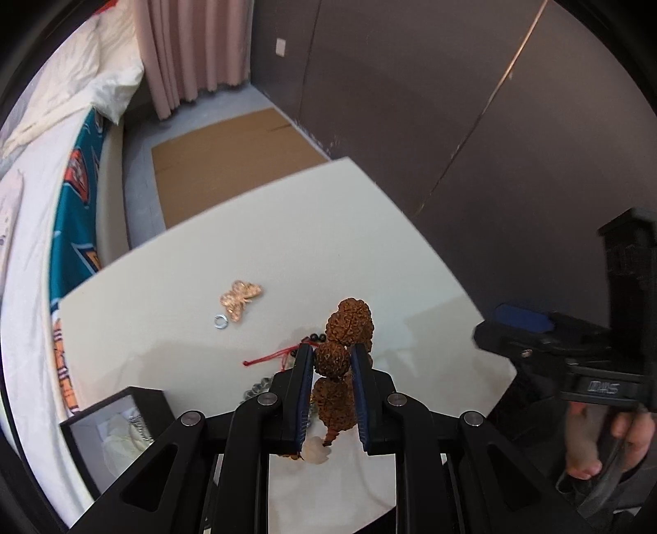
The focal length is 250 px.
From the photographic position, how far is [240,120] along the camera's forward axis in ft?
3.315

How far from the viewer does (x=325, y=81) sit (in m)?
0.726

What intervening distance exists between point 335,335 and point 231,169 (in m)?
0.958

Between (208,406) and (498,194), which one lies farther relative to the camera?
(498,194)

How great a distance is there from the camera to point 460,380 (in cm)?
22.3

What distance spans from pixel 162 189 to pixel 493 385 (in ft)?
3.672

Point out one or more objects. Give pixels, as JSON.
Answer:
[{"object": "box", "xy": [119, 415]}, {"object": "chunky brown bead bracelet", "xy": [343, 362]}]

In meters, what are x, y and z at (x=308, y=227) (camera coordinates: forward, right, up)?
(0.267, -0.023, 0.062)

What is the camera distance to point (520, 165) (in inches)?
14.98

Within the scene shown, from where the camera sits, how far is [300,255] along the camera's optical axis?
252mm

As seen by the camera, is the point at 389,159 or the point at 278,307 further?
the point at 389,159

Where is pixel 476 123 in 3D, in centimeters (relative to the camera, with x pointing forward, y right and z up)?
(41.7, 33.3, 36.8)

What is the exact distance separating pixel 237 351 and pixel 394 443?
0.567 ft

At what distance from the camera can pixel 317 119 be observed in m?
0.895

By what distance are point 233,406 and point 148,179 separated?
41.77 inches

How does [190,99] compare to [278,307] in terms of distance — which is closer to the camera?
[278,307]

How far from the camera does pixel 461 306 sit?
257mm

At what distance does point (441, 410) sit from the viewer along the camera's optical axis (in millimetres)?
208
